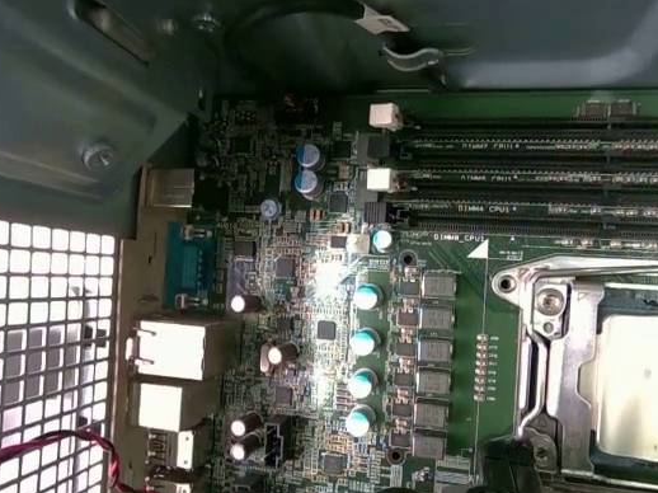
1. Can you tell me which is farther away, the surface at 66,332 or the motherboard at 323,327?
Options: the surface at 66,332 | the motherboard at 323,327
the motherboard at 323,327
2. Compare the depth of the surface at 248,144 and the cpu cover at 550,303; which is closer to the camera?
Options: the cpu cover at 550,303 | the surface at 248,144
the cpu cover at 550,303
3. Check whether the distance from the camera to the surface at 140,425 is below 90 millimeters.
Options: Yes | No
No
